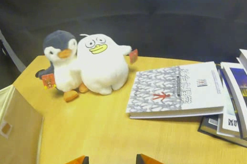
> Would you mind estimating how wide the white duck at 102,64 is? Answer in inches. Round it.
6 inches
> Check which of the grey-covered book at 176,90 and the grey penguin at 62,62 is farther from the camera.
the grey penguin
